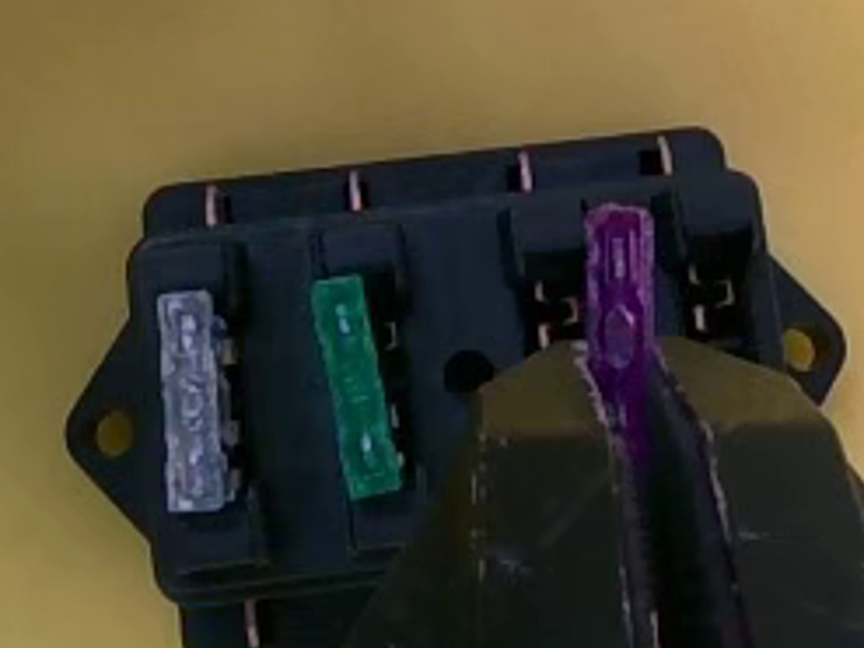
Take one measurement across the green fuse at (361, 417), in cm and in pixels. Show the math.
Physical size ~ 2.1 cm
Edges: (333, 277), (377, 494)
Size in the image = sqrt((377 - 333)**2 + (494 - 277)**2) = 221 px
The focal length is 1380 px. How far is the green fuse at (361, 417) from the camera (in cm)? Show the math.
Distance from the camera = focal length * physical size / size in the image = 1380 * 2.1 / 221 = 13.1 cm
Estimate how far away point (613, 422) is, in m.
0.081
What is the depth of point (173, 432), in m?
0.130
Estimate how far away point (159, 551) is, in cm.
13.0
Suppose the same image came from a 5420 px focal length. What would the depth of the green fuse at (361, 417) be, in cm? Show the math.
Distance from the camera = focal length * physical size / size in the image = 5420 * 2.1 / 221 = 51.5 cm
